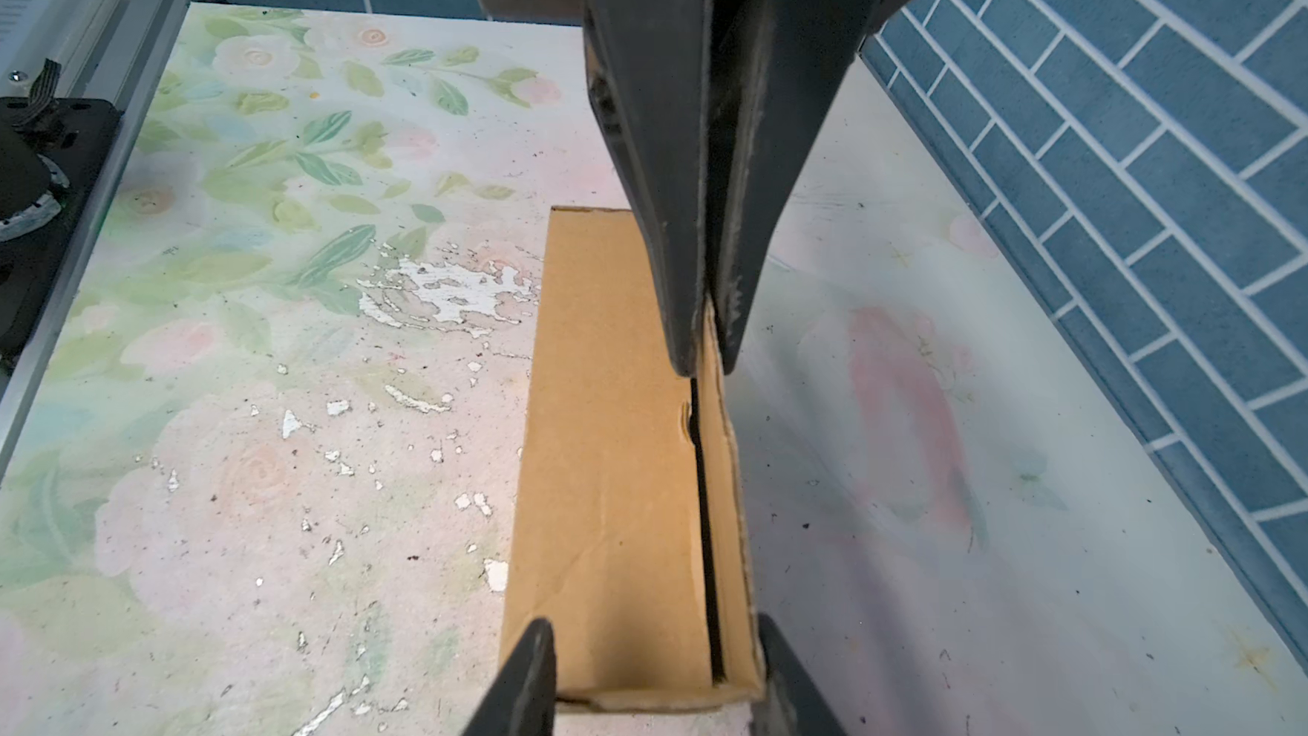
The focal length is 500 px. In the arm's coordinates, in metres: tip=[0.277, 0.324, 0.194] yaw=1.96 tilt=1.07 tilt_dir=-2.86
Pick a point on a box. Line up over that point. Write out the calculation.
Box: pixel (627, 534)
Going straight down, the gripper lands at: (617, 656)
Offset right in the image ≈ 0.003 m
Offset up in the image ≈ 0.025 m
Image right, in the arm's axes = (cos(yaw), sin(yaw)) = (cos(1.96), sin(1.96)) = (-0.379, 0.925)
Image up, in the arm's axes = (-sin(yaw), cos(yaw)) = (-0.925, -0.379)
Move = offset right × image right + offset up × image up = 0.003 × (-0.379, 0.925) + 0.025 × (-0.925, -0.379) = (-0.024, -0.007) m
New position = tip + move = (0.277, 0.324) + (-0.024, -0.007) = (0.253, 0.317) m
Distance to move = √((-0.024)² + (-0.007)²) = 0.025 m
Lined up before the move (within 0.02 m)? 0.025 ≥ 0.02, so no
